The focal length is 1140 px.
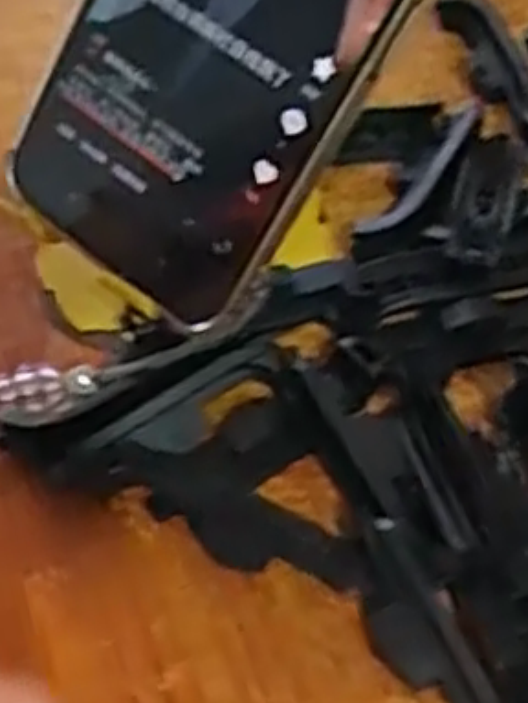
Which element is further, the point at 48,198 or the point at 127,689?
the point at 48,198

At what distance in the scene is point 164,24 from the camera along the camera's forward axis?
29.4 cm

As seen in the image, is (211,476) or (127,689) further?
(211,476)

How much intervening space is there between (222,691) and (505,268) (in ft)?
0.490

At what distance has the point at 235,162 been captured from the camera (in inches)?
11.38

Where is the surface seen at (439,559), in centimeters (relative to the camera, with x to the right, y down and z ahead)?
(4.4, 5.2, 28.8)

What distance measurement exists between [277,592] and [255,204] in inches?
3.94

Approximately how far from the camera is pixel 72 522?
0.993 ft

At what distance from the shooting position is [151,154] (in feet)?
0.991

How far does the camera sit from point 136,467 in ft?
1.009

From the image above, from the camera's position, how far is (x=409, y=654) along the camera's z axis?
0.908 feet

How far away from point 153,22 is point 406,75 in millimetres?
156

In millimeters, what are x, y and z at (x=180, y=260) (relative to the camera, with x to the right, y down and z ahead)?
(-22, -24, 300)

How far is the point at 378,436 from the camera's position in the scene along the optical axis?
0.305m

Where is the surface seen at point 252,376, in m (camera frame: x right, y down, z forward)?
(-0.003, 0.007, 0.322)

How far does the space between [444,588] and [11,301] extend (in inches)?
6.10

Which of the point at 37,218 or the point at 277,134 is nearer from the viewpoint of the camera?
the point at 277,134

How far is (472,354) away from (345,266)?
0.046 m

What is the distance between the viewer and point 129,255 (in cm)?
30.6

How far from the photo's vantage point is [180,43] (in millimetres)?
292

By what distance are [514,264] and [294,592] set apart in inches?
4.79
